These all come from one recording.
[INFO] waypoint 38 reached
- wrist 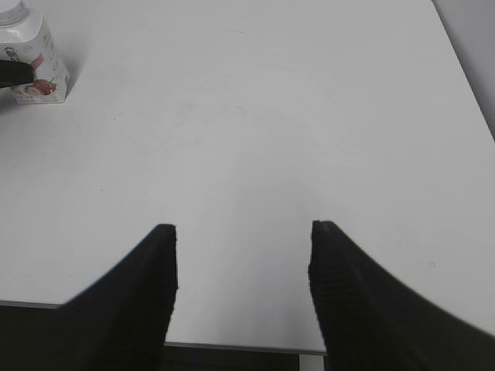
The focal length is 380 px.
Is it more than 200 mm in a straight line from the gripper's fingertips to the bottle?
yep
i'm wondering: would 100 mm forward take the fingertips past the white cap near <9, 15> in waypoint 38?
nope
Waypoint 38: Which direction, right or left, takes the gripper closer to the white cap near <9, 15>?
left
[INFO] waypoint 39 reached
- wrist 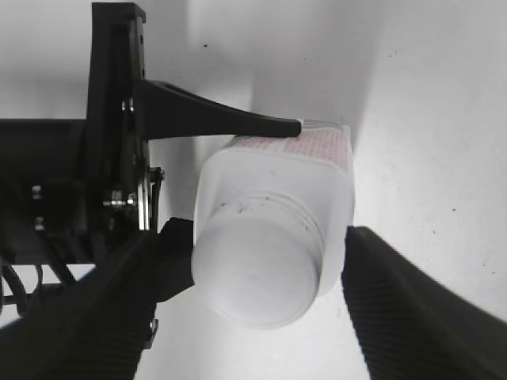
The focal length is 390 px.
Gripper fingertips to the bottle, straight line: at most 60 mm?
yep
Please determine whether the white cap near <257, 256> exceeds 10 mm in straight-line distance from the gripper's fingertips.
yep
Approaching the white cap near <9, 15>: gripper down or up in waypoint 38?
up
